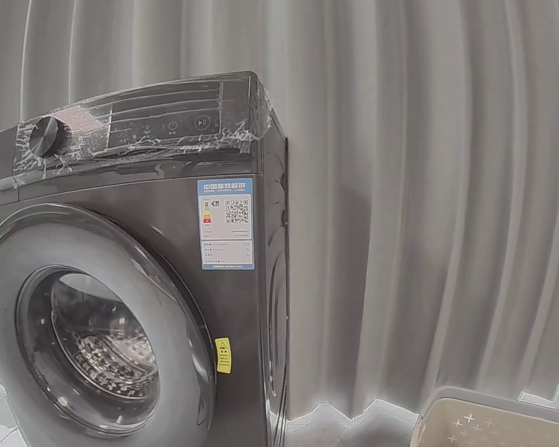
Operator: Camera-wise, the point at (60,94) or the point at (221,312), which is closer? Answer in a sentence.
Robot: Pretty sure it's the point at (221,312).
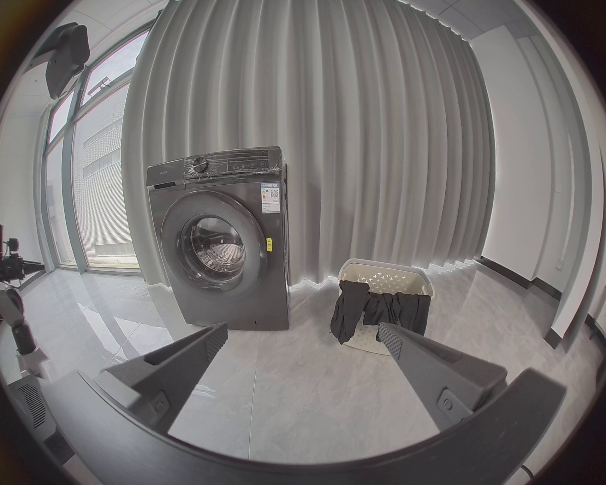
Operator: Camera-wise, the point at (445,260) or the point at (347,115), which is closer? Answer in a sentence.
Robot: Pretty sure it's the point at (347,115).
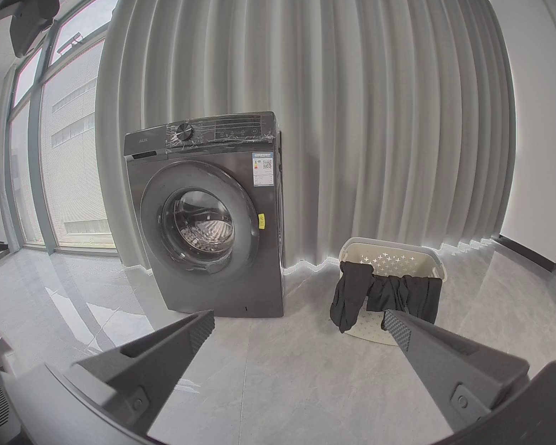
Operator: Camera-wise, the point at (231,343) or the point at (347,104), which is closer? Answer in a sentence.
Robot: Pretty sure it's the point at (231,343).
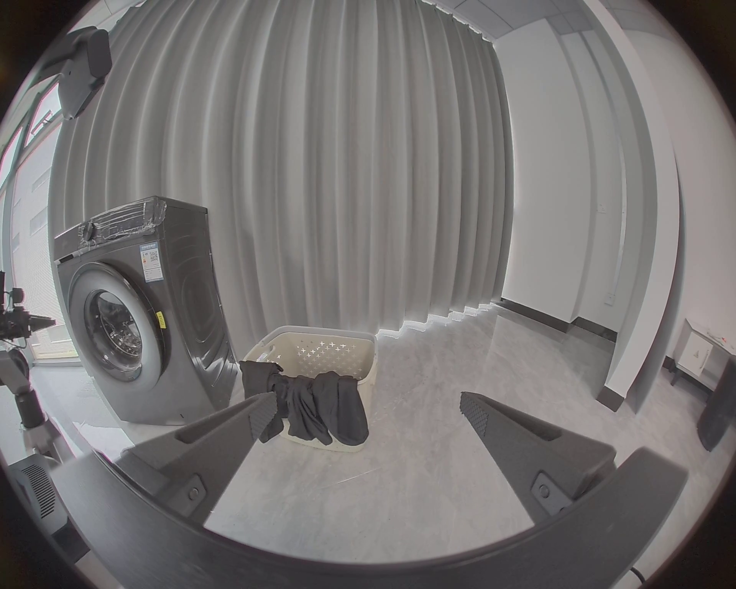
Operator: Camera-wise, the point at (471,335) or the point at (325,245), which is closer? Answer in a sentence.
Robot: Pretty sure it's the point at (325,245).
